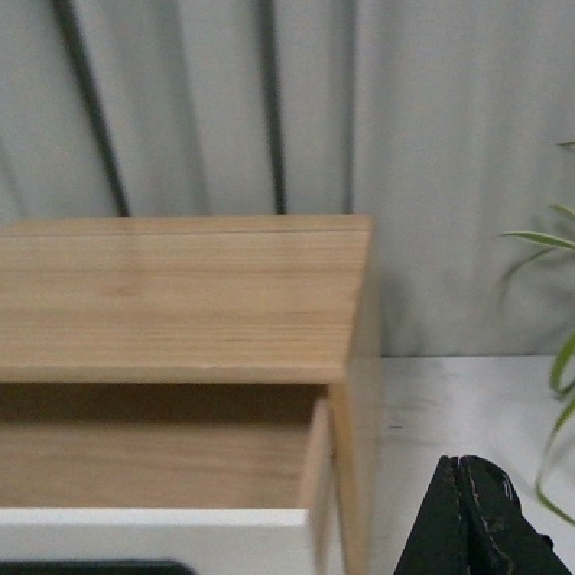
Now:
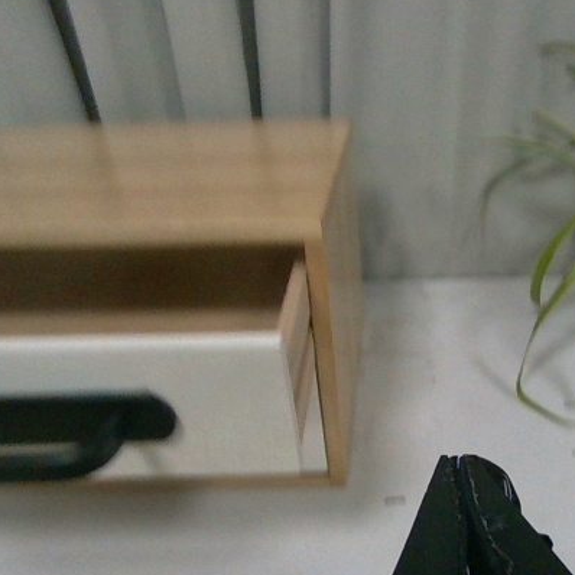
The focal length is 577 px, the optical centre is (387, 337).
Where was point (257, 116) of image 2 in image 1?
[281, 205]
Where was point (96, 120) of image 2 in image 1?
[123, 206]
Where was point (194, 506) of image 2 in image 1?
out of view
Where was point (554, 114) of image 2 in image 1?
[574, 206]
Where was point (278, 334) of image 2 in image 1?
[302, 510]
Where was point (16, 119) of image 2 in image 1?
[48, 208]
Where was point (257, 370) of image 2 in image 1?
[281, 544]
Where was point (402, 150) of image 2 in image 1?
[422, 238]
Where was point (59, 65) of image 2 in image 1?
[92, 160]
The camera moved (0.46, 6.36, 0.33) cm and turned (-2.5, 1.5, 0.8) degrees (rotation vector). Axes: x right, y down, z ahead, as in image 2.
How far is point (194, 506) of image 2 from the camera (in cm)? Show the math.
Same point in image 1: out of view, so can't triangulate
Depth by eye ≈ 41.7 cm
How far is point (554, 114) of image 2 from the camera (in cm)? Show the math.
Same point in image 1: (574, 206)
Lens distortion: small
With the camera's turn undone = (574, 206) rotated by (2.5, -1.5, -0.8) degrees = (557, 178)
Disparity in y = 178 - 114 = 64 px
Pixels from centre = 178 - 337 = -159 px
Depth = (focal length * move down - pixels from centre * move ahead) / disparity = (577 * 6.36 - (-159) * 0.33) / 64 = (3669.72 - (-52.47)) / 64 = 3722.19 / 64 = 58.2 cm
